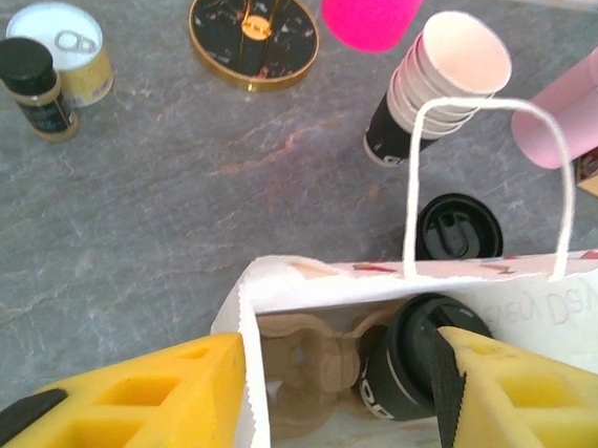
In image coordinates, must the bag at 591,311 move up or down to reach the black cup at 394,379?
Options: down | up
down
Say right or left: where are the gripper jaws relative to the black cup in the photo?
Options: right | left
left
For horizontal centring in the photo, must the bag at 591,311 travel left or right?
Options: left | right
left
